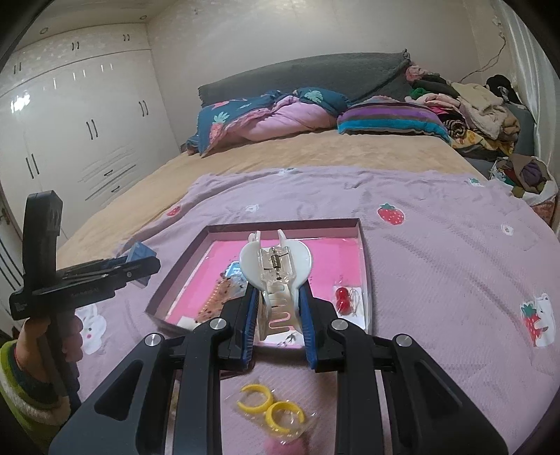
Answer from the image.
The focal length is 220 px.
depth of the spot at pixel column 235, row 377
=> 20.2 cm
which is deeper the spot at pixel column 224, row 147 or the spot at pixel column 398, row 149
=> the spot at pixel column 224, row 147
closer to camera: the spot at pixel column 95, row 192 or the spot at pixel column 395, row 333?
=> the spot at pixel column 395, row 333
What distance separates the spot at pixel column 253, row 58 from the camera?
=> 170.5 cm
